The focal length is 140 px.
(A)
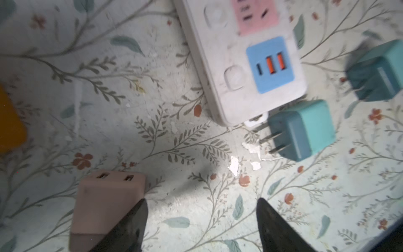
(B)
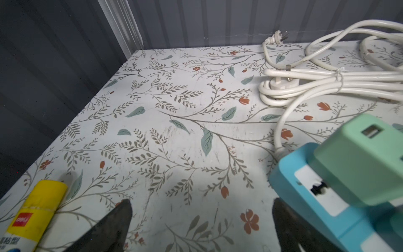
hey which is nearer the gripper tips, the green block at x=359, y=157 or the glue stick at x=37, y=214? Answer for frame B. green block
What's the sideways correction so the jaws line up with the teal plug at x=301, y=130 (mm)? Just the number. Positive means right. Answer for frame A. 85
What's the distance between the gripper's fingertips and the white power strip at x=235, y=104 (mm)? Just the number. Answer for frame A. 71
